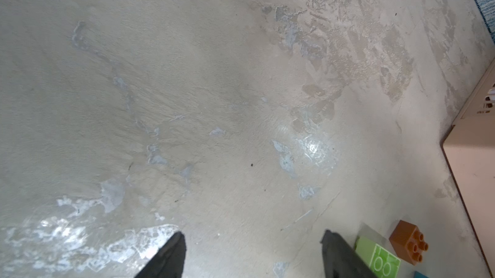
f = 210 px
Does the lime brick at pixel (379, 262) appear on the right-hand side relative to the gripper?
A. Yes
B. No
A

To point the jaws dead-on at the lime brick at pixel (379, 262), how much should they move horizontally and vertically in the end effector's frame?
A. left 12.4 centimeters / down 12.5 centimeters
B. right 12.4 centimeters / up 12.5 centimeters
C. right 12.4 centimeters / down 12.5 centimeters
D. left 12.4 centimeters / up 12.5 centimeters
C

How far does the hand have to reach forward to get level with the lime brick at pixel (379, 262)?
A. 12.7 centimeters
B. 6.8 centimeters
B

